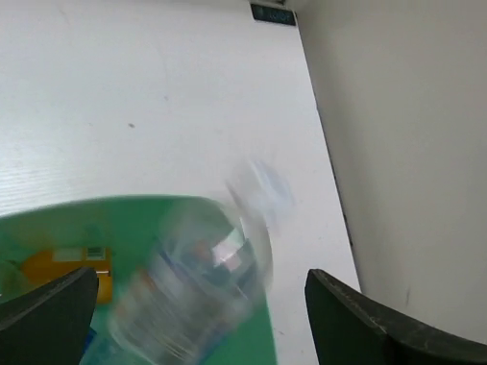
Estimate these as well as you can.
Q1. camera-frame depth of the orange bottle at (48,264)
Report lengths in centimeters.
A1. 38.0 centimeters

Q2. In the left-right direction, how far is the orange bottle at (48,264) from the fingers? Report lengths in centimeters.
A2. Left: 16.2 centimeters

